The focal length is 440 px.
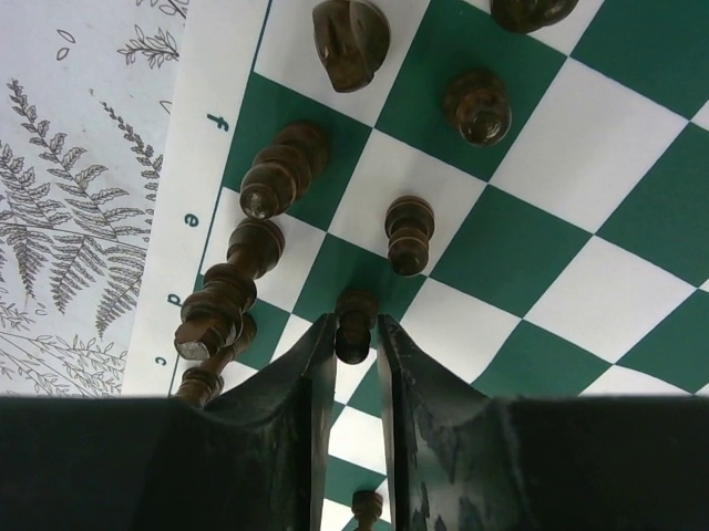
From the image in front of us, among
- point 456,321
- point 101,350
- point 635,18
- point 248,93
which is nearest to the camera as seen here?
point 635,18

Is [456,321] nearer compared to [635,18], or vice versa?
[635,18]

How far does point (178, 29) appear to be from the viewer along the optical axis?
116 millimetres

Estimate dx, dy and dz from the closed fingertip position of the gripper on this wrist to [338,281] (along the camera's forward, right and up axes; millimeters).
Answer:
(3, -5, 15)

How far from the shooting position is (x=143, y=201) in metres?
0.146

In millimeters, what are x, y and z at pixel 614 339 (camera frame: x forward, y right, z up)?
(150, 89, -24)

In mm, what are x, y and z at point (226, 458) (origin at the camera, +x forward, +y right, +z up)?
(48, -15, -21)

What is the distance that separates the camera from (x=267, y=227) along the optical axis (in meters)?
0.140

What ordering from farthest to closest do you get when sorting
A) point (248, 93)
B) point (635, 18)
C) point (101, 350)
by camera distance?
point (101, 350), point (248, 93), point (635, 18)

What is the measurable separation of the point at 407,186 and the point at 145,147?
83 mm

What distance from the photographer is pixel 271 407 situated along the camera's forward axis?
73mm

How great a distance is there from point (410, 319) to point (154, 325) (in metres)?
0.104

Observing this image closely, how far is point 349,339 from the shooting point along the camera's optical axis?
0.137m

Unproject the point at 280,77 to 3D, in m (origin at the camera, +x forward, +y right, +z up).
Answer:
(0.119, -0.021, 0.053)

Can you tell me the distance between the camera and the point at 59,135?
13.7cm

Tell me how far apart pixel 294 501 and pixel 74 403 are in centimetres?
5.8

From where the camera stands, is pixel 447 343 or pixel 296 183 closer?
pixel 296 183

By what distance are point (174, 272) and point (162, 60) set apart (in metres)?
0.073

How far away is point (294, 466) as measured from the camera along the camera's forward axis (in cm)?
8.0

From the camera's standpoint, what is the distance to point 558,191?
126 mm

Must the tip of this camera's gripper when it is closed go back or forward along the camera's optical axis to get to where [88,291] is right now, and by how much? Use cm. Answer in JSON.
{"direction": "forward", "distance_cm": 2.3}

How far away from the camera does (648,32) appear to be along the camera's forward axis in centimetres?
10.2

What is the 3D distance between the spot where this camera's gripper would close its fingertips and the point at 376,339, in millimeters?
17

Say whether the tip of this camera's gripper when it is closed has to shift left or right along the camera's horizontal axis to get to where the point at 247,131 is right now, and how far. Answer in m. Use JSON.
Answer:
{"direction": "left", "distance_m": 0.031}

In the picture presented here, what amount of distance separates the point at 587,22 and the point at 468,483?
4.24 inches

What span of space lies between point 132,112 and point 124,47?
0.71 inches
